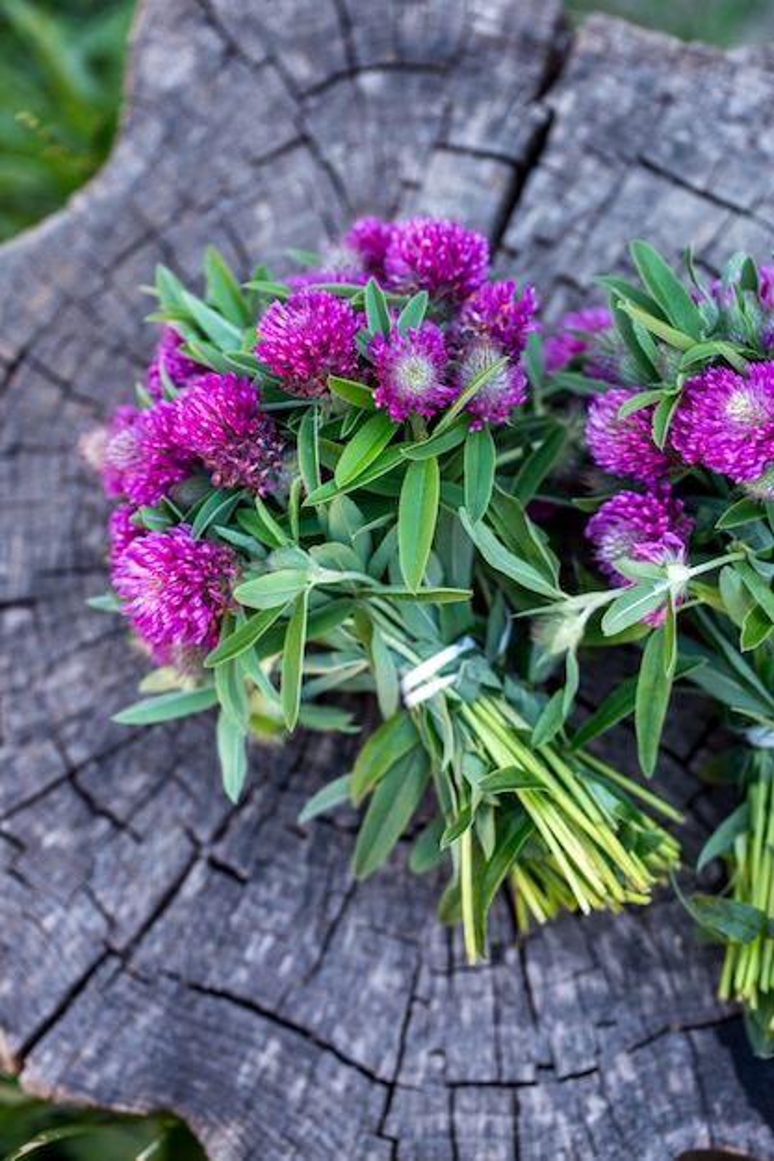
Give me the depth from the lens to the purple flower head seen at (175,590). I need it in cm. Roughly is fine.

39 cm

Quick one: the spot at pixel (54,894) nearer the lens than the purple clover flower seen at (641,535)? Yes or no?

No

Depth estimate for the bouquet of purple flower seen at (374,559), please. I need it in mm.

414 mm

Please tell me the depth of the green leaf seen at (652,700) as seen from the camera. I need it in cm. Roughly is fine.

41 cm

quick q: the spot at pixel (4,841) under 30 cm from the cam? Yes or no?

No

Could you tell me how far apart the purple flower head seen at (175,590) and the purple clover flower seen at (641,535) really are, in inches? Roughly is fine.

4 in

